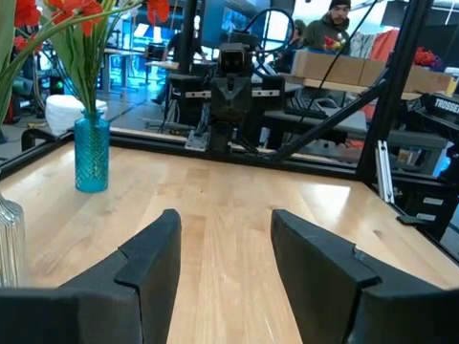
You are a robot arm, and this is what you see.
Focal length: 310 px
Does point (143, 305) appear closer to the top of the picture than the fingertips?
no
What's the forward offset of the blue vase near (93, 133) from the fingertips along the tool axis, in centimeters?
38.5 centimeters
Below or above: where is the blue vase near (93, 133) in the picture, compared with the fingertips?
above
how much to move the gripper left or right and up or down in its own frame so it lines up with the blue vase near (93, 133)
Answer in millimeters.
left 178 millimeters; down 48 millimeters
